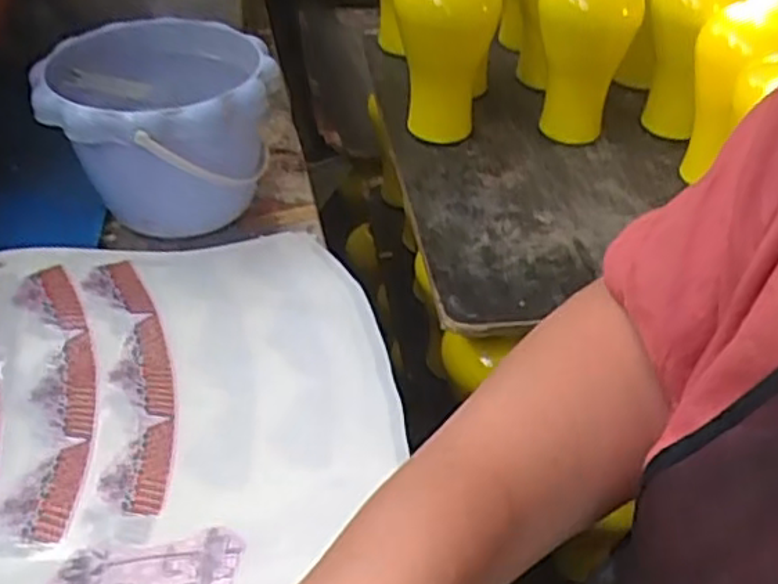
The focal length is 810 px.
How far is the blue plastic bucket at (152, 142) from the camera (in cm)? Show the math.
Opposite edges: (30, 89), (274, 89)
Physical size ~ 17.6 cm
Apparent size = 274 - 30 = 244 px
Depth = focal length * physical size / apparent size = 810 * 17.6 / 244 = 58.4 cm
